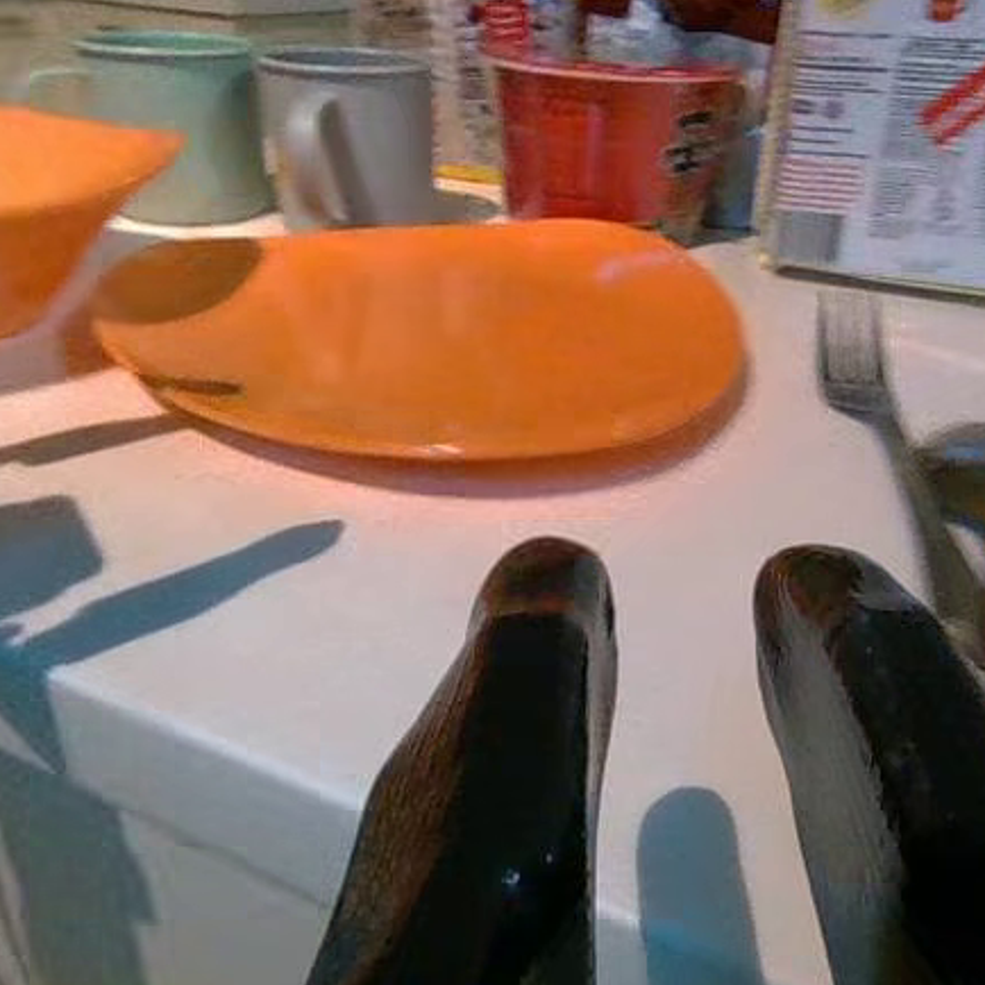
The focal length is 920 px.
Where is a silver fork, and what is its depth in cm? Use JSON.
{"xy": [849, 316], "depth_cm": 39.9}
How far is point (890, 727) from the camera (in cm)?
6.7
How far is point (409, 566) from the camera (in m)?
0.225
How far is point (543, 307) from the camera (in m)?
0.383
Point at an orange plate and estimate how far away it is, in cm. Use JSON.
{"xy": [602, 373], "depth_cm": 32.5}
